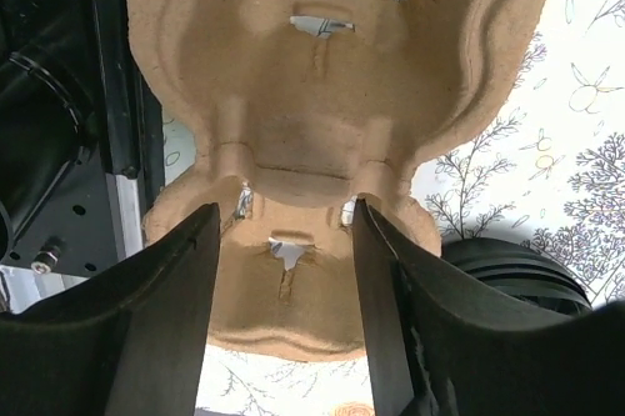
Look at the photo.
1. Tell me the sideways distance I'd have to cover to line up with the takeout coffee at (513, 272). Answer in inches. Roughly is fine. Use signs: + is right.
4
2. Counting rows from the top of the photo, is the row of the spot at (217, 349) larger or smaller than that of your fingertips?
larger
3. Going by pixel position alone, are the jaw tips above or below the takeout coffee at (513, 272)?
above
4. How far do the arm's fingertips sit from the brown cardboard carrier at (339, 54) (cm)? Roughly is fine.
5
